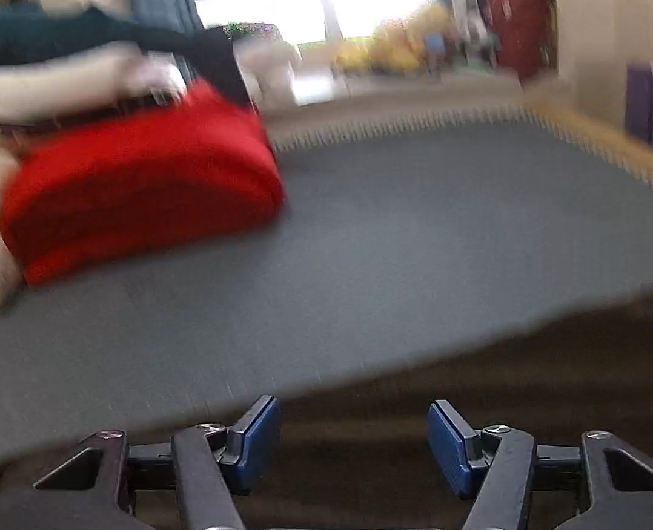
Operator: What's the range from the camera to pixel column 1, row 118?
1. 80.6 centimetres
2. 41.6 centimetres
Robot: 1
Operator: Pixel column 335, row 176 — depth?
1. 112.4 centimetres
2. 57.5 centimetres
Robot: 1
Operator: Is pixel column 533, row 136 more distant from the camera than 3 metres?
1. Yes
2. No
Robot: 2
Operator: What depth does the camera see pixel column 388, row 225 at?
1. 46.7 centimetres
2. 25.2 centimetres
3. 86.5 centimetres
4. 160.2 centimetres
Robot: 3
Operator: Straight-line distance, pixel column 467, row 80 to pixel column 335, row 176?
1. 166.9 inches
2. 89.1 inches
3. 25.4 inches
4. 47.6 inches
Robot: 3
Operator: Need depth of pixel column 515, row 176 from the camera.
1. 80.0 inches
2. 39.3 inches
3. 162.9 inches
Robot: 2
